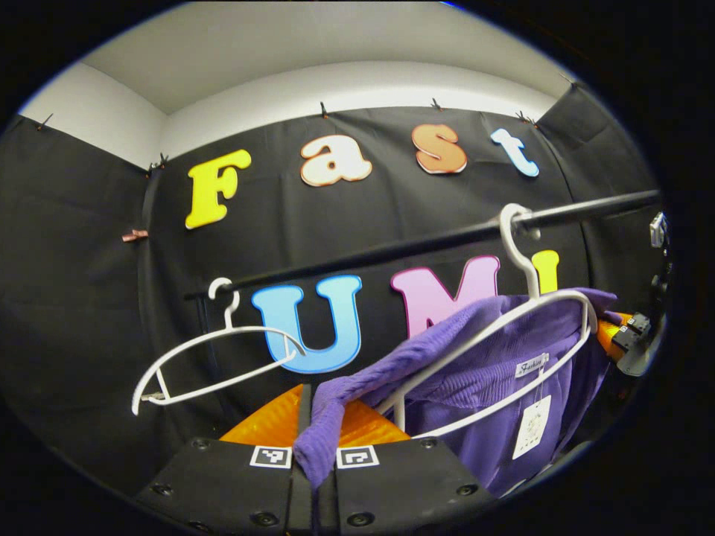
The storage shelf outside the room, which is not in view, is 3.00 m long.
- is the black rail at (x=419, y=242) nearer to camera compared to pixel (x=121, y=197)
= yes
- is pixel (x=418, y=316) closer than 1000 mm to the camera
= yes
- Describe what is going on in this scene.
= A gripper with orange fingers is holding part of a purple garment that is on a white hanger. Above it is a dark rail with another, empty hanger. Behind them, colourful letters are fixed to a black fabric backdrop.
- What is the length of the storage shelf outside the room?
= 3.00 m
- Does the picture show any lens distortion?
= Yes, it has a strong fisheye look, with curved lines and dark corners.
- Tell me if pixel (x=276, y=147) is nearer to the camera than 400 mm.
= no
- Length of the straight line joining pixel (x=470, y=215) and the black rail at (x=419, y=242)? (Unit: mm) Just the number.
= 509
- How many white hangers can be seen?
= There are two white hangers.
